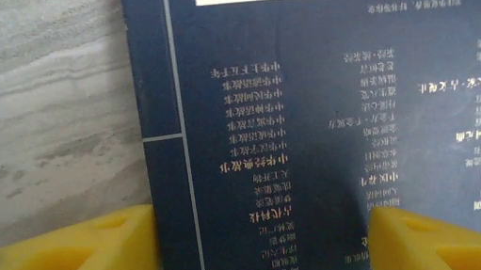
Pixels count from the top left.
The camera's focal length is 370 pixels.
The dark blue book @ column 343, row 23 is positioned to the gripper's right.
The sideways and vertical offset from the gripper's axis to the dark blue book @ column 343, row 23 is 1.8 cm right and 4.8 cm up.
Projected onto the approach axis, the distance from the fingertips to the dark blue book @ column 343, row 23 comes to 1.6 cm.
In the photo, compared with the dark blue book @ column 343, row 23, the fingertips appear lower.
